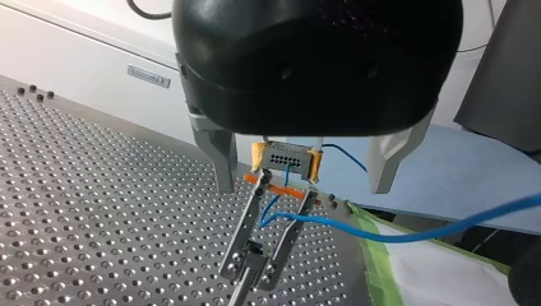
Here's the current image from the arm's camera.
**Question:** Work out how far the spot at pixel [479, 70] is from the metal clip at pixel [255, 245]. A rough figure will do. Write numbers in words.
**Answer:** one hundred twenty-six centimetres

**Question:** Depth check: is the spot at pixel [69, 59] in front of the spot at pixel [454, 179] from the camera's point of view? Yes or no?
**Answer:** no

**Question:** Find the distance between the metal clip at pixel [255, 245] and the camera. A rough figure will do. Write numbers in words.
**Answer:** twenty-one centimetres

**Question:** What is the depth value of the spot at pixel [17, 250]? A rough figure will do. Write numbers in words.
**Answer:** thirty-one centimetres

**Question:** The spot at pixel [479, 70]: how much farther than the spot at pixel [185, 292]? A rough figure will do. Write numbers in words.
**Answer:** eighty-nine centimetres

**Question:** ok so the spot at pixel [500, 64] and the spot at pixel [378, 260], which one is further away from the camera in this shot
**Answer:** the spot at pixel [500, 64]

